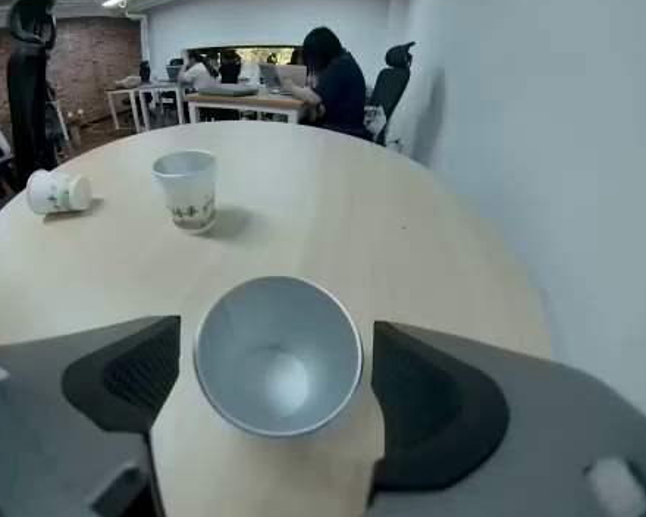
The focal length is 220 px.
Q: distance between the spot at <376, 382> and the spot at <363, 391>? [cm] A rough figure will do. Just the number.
8
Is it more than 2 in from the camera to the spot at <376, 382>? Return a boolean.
true
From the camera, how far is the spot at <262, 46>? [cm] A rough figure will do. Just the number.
263
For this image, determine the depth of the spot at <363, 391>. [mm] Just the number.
165
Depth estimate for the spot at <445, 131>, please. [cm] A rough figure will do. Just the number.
94
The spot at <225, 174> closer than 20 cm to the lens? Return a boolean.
false
